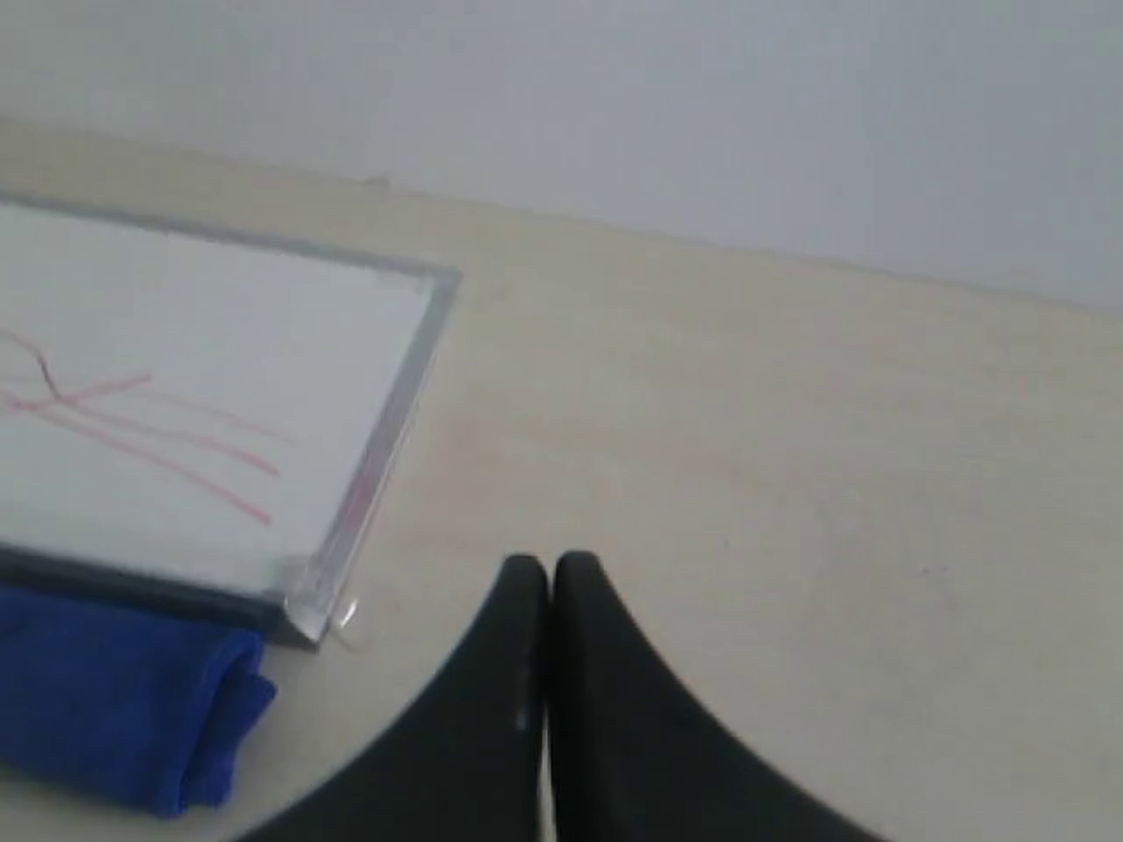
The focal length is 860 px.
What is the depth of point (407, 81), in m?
0.625
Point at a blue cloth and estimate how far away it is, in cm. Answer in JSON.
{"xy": [130, 709], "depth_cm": 33.5}
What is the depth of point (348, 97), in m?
0.642
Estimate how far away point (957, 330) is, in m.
0.620
